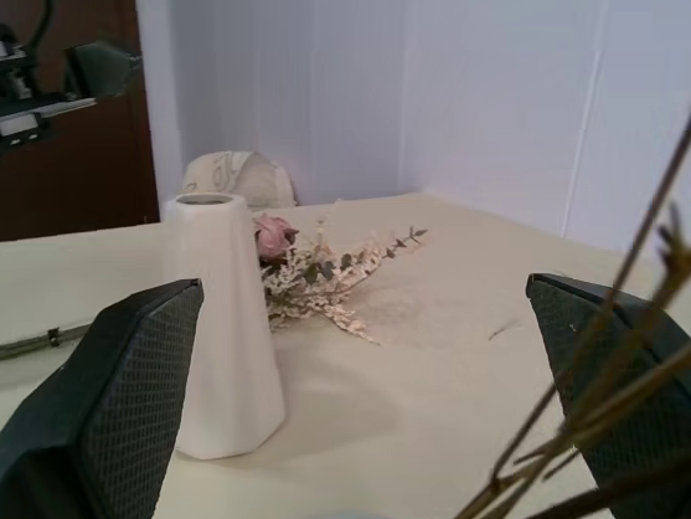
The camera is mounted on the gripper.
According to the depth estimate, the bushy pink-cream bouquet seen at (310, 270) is 44.2 cm from the camera.
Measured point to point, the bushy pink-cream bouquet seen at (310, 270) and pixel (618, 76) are 52.0 cm apart.
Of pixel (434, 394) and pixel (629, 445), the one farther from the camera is pixel (434, 394).
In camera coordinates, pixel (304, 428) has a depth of 31.6 cm.
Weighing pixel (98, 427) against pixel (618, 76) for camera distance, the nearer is pixel (98, 427).
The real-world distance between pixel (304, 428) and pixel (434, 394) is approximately 10.2 cm.
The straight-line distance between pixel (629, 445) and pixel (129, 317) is 7.8 cm.
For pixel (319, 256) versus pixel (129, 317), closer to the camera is pixel (129, 317).
